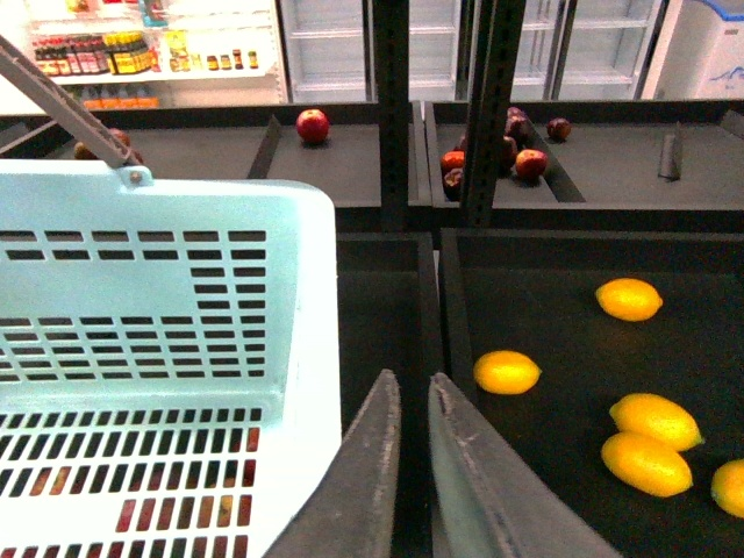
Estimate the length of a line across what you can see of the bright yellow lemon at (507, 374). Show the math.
Physical size ≈ 5.7 cm
Endpoints: (507, 350), (507, 393)
Size in pixels = 393 - 350 = 43 px
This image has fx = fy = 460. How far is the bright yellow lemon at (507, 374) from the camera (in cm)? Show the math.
Distance from the camera = focal length · physical size / size in pixels = 460 · 5.7 / 43 = 61.0 cm
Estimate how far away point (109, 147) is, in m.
0.273
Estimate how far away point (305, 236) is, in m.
0.267
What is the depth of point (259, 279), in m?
0.328
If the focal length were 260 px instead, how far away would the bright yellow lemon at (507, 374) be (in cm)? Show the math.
Distance from the camera = focal length · physical size / size in pixels = 260 · 5.7 / 43 = 34.5 cm
